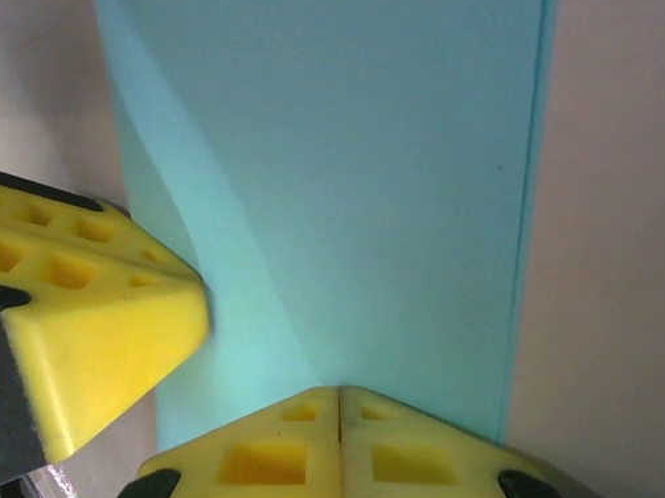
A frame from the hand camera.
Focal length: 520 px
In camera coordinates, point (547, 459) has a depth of 2.8 in.
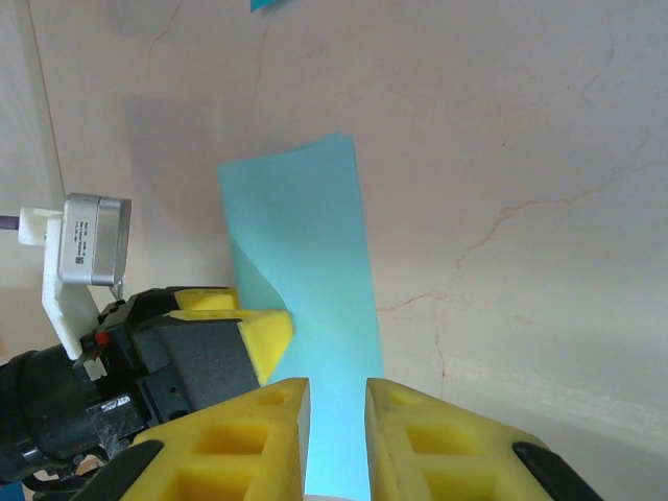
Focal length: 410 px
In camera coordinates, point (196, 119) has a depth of 11.8 in.
